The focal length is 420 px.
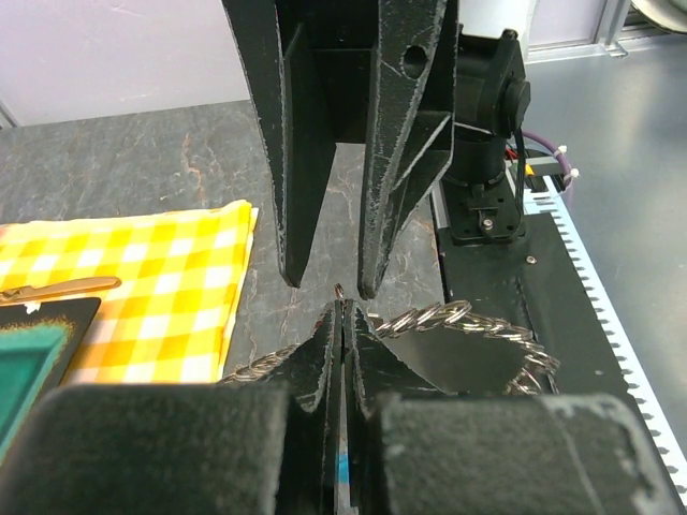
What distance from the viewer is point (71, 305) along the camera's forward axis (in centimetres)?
38.4

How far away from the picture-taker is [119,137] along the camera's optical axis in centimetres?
63.2

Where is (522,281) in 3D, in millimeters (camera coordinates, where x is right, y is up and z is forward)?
(149, -20, 363)

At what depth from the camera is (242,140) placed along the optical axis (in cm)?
58.3

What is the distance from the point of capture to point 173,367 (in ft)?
1.14

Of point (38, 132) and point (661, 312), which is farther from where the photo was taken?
point (38, 132)

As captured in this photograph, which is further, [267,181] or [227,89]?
[227,89]

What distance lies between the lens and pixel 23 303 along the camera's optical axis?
1.383 feet

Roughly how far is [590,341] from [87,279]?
46.9cm

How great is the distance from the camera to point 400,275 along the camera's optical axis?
38.9 centimetres

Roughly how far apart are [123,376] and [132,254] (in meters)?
0.15

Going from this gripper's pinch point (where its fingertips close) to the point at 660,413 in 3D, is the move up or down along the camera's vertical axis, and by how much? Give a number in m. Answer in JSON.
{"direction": "down", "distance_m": 0.086}

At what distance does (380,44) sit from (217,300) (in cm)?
30.8

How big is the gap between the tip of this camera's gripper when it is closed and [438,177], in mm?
76

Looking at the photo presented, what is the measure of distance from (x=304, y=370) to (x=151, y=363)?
0.32 meters

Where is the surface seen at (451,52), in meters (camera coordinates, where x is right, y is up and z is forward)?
(0.035, 0.072, 0.146)

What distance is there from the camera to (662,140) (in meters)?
0.47

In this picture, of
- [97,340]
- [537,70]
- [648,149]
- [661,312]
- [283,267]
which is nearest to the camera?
[283,267]

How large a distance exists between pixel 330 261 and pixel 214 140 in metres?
0.30

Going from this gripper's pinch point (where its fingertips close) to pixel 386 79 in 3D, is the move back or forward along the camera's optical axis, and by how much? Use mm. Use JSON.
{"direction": "back", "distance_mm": 18}

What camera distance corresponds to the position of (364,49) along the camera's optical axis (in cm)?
15.8

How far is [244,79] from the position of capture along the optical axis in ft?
2.22

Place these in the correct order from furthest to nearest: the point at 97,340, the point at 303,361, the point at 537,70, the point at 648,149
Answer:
1. the point at 537,70
2. the point at 648,149
3. the point at 97,340
4. the point at 303,361

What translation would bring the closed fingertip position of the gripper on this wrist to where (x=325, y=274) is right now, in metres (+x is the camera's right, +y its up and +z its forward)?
(-0.021, 0.004, 0.253)

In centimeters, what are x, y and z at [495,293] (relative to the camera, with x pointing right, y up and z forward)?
(12.5, -3.0, 36.1)

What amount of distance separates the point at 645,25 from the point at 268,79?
75.4 cm
